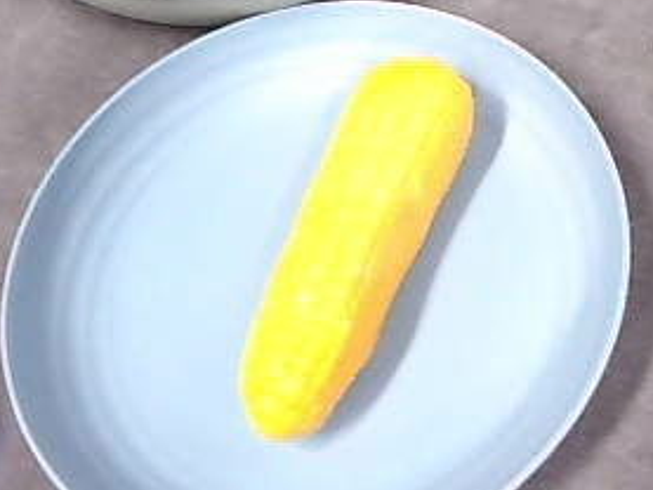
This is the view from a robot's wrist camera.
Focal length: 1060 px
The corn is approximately 38 millimeters in width.
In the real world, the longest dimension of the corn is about 132 millimeters.
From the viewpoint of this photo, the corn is 314 millimeters away.
